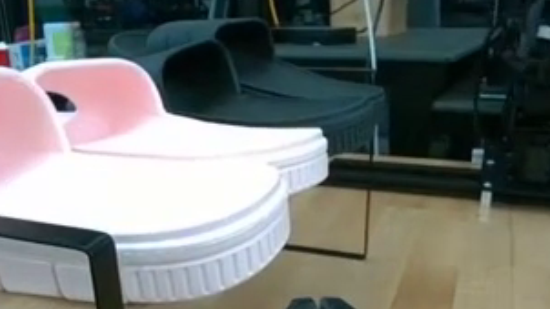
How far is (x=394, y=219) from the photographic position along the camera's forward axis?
0.684 metres

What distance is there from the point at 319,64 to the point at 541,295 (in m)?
0.710

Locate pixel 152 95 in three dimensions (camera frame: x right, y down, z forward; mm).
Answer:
(-69, -32, 334)

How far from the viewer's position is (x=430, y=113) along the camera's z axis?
1.061 m

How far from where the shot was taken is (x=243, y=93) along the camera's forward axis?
452 millimetres

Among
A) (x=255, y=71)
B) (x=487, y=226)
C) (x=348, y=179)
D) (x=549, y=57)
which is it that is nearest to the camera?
(x=255, y=71)

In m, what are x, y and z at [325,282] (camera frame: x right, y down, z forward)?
(0.045, 0.118, 0.533)

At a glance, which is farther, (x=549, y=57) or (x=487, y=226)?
(x=487, y=226)

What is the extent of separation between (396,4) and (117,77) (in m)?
1.160

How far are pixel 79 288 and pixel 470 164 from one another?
0.751 metres

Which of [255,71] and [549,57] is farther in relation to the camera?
[549,57]

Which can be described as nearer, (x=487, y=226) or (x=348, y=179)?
(x=487, y=226)

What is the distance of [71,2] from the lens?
3.962 meters

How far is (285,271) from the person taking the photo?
557mm

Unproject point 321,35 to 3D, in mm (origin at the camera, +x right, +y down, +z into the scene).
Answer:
(92, -237, 1226)

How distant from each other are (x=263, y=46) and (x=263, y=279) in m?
0.211

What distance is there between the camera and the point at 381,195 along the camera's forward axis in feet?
2.501

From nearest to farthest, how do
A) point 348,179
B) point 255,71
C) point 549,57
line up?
point 255,71 < point 549,57 < point 348,179

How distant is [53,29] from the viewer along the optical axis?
242.2 cm

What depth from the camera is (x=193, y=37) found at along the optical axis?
1.523ft

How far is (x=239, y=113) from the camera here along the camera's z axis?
0.414 m

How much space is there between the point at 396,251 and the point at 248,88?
24.8 centimetres

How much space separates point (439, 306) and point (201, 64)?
277 mm
